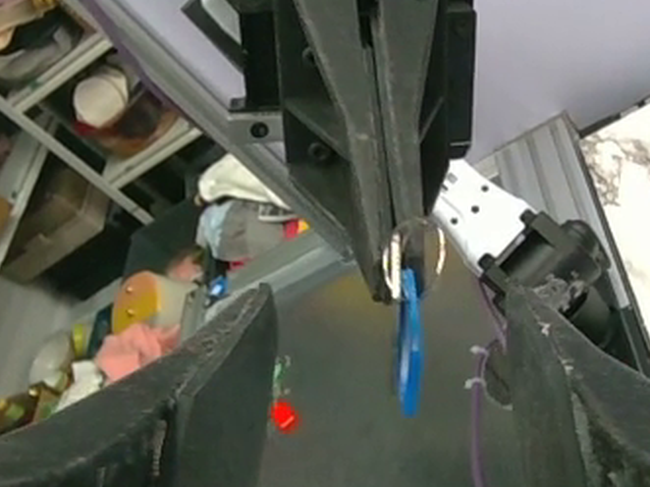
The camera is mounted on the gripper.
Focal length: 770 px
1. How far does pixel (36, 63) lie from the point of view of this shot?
roughly 2.46 m
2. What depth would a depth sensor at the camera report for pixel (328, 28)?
roughly 0.20 m
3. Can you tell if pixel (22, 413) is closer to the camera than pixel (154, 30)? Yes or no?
no
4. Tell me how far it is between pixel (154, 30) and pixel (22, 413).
roughly 1.73 m
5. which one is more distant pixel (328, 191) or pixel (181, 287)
pixel (181, 287)
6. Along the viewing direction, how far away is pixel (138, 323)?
roughly 2.31 m
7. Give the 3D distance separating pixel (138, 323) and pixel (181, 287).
roughly 0.18 m
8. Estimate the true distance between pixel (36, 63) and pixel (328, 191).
roughly 2.46 m
